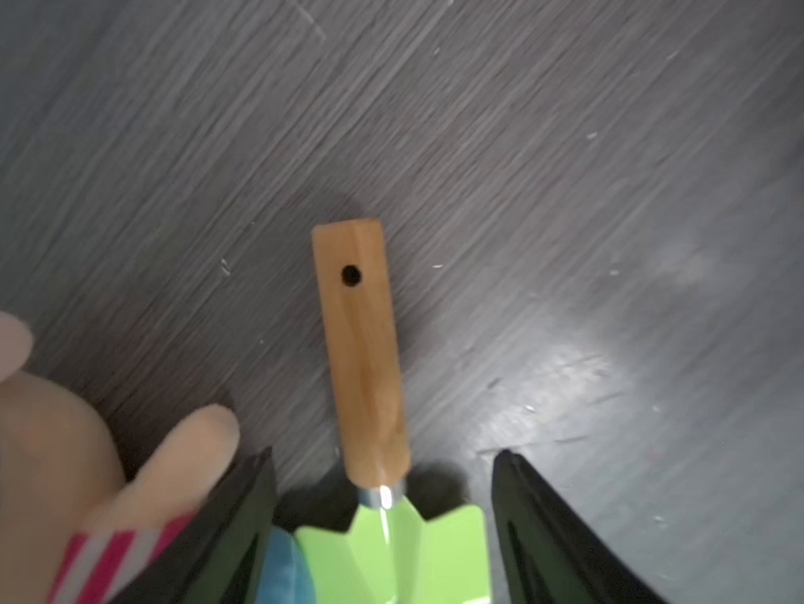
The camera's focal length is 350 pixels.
1. quick one: wrist camera frame, up or down for the fingers to point at the green shovel
down
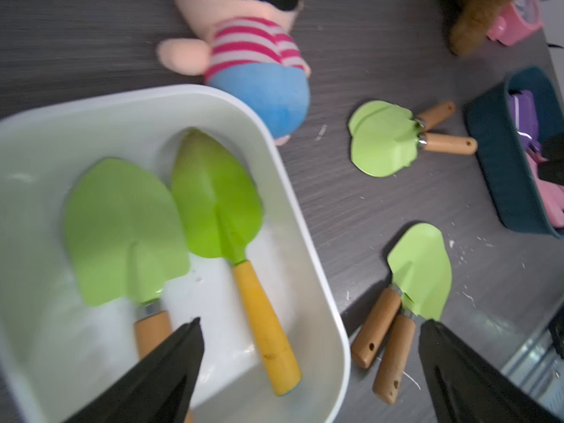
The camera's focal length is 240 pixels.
2. quick one: wrist camera frame, up or down for the fingers to point at the wooden handle at pixel (x=283, y=369)
down
